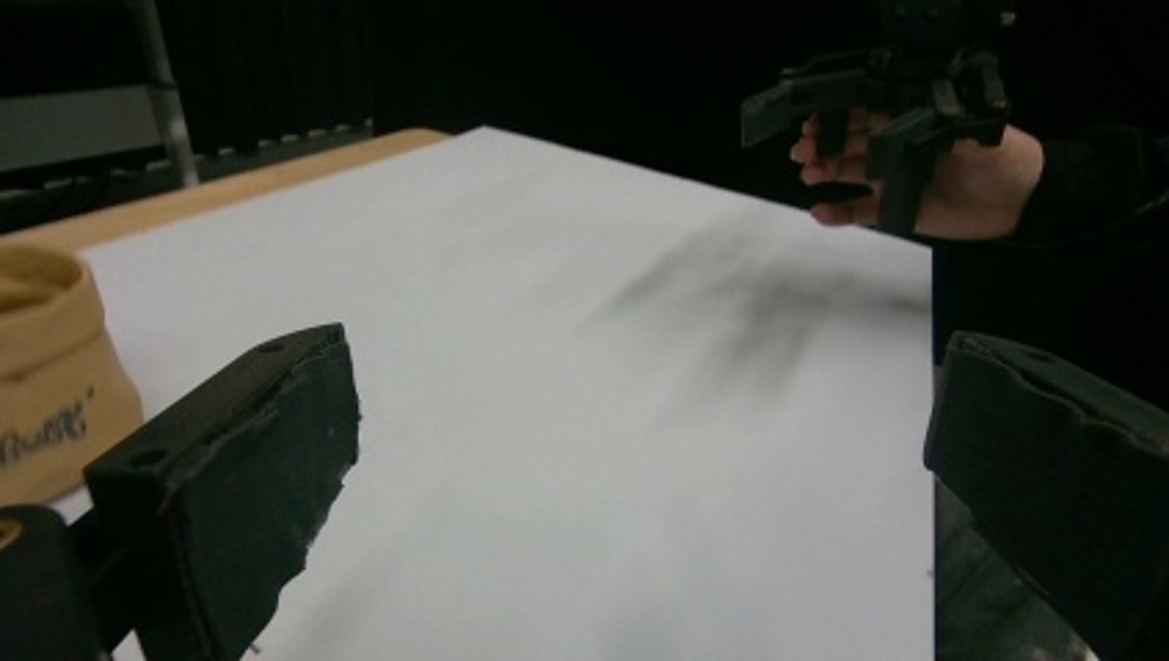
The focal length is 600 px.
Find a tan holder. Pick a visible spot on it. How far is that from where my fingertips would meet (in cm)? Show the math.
Where the fingertips would meet: pixel (635, 370), depth ≈ 11.4 cm
Tan holder: pixel (70, 403), depth ≈ 21.3 cm
Ahead = object depth - fingertip depth = 21.3 - 11.4 = 9.9 cm
Right of the fingertips ≈ -19.5 cm
Down from the fingertips ≈ 1.9 cm
Total distance = √(ahead² + right² + down²) = √(9.9² + (-19.5)² + 1.9²) = 22.0 cm
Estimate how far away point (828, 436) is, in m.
0.31
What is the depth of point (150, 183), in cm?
183.8
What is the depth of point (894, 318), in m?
0.43
